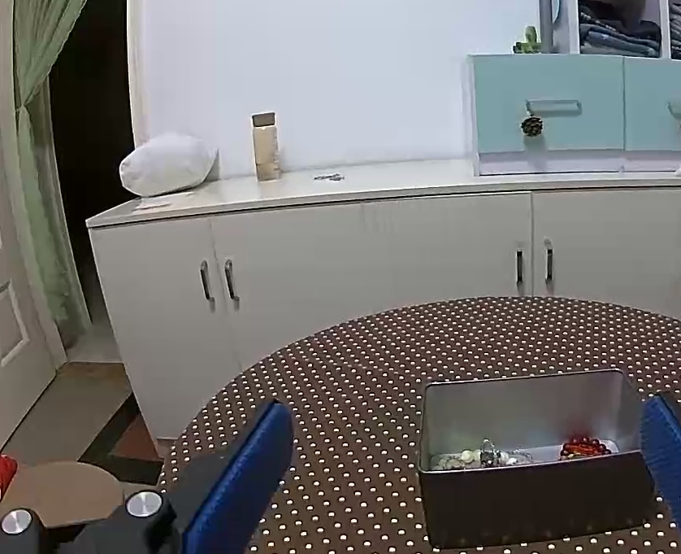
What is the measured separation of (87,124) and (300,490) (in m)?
2.34

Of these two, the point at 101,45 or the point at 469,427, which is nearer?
the point at 469,427

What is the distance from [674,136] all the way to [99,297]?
2.60 metres

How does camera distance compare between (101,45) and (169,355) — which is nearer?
(169,355)

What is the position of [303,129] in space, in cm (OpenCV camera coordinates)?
(-12.8, -45.4, 152.8)

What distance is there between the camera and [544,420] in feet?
1.07

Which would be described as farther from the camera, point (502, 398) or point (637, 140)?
point (637, 140)

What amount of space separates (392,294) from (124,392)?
4.430 ft

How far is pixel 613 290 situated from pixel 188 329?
1.07 meters

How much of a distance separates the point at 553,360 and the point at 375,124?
116.9cm

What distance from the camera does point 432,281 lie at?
1125 mm

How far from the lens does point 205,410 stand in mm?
460

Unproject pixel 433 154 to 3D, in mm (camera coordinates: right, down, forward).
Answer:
(275, -374, 1478)

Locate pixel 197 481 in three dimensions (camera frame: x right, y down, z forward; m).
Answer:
(-0.029, 0.038, 0.088)

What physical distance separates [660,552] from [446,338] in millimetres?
333

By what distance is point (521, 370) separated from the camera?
1.458 ft

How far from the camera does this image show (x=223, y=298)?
4.051ft

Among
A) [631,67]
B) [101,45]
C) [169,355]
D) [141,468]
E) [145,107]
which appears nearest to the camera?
[631,67]

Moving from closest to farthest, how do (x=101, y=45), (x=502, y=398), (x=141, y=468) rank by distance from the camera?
(x=502, y=398) < (x=141, y=468) < (x=101, y=45)

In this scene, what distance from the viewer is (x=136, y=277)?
4.148 feet

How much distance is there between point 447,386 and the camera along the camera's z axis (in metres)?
0.33

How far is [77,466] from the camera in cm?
79.6

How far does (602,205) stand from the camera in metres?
1.00
